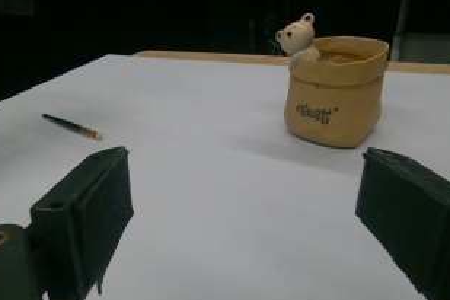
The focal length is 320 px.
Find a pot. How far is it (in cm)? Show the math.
Location: (334, 93)
Endpoints: (289, 84), (380, 97)
Size in the image = √((380 − 289)² + (97 − 84)²) = 92 px
Physical size ≈ 7.4 cm
Depth = focal length × physical size ÷ size in the image = 320 × 7.4 ÷ 92 = 25.7 cm
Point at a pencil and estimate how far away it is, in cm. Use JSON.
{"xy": [72, 125], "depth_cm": 39.4}
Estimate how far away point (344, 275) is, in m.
0.177
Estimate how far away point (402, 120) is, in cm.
30.1
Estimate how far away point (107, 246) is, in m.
0.082
